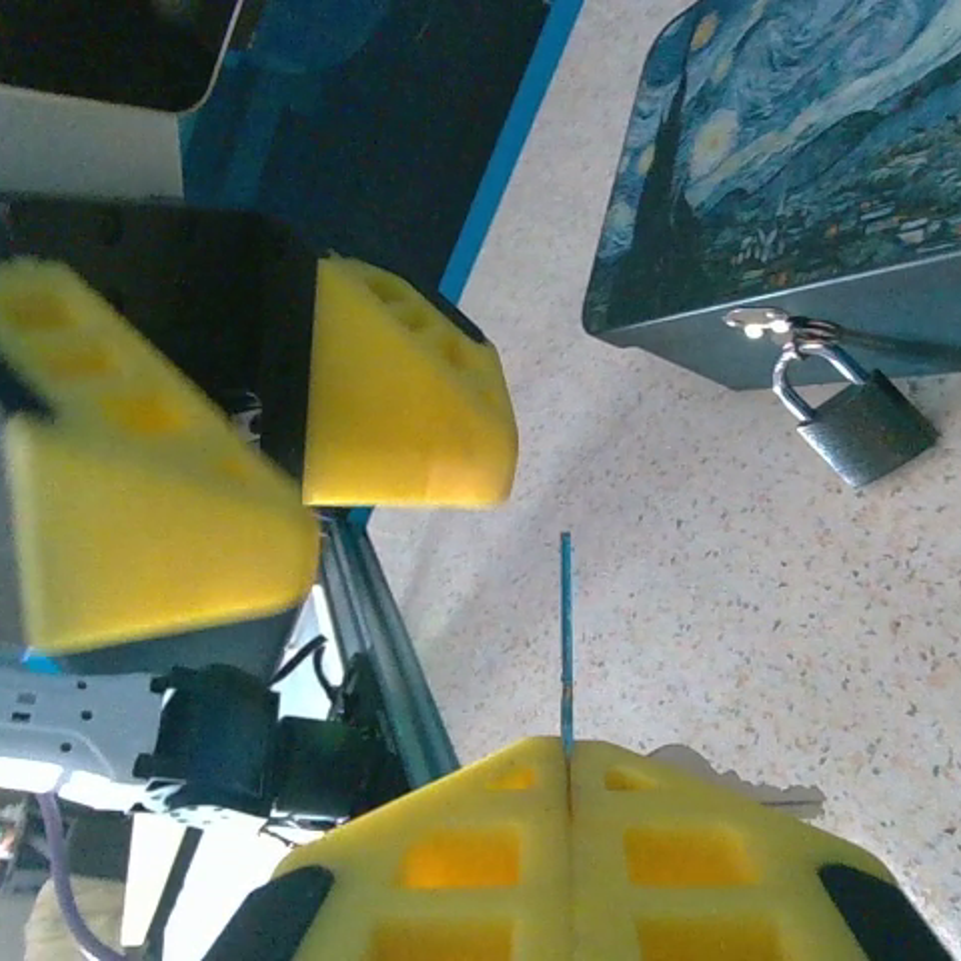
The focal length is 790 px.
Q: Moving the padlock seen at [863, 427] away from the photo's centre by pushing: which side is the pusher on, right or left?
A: Left
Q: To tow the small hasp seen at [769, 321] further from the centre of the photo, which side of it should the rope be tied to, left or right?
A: Right
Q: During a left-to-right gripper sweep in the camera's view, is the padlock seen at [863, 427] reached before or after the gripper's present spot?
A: After
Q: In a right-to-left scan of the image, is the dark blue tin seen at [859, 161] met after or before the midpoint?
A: Before
